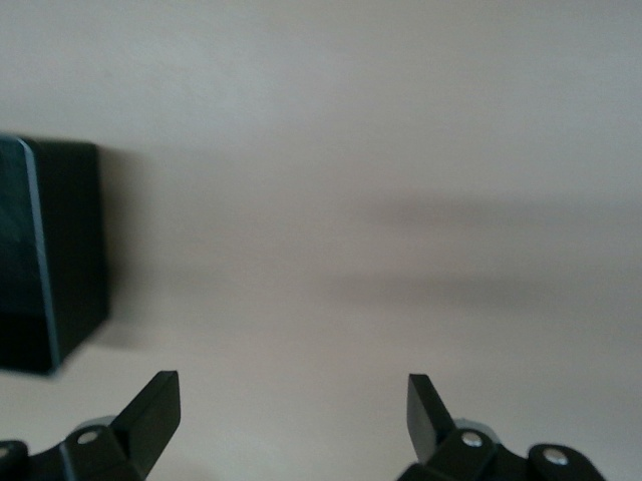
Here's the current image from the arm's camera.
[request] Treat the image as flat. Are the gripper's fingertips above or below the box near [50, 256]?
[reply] below
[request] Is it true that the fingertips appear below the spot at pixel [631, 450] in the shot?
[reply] no
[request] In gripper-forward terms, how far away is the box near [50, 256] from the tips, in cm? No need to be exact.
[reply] 20 centimeters
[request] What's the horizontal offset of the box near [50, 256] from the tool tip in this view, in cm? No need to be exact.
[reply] left: 24 centimeters
